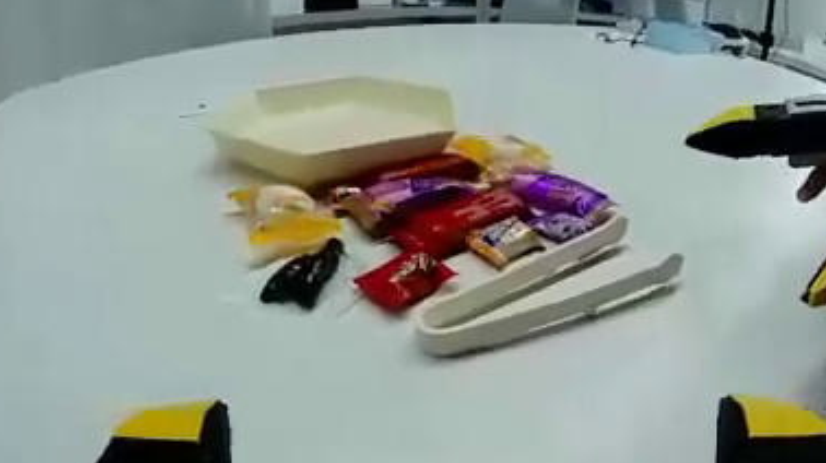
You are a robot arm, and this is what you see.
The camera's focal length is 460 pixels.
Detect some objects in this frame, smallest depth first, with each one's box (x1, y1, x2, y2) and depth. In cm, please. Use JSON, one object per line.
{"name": "black candy packet", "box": [260, 238, 343, 310], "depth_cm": 20.3}
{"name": "red candy packet", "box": [354, 253, 455, 312], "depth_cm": 20.8}
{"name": "beige plastic tongs", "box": [417, 214, 684, 356], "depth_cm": 22.6}
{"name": "yellow candy packet", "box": [227, 186, 343, 266], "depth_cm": 23.6}
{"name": "purple candy packet", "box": [529, 212, 599, 245], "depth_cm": 26.2}
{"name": "purple candy packet", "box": [507, 173, 612, 216], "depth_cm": 29.3}
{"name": "beige hexagonal tray", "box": [205, 76, 455, 188], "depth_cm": 39.6}
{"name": "grey metal shelf", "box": [273, 7, 479, 35], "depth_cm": 214.8}

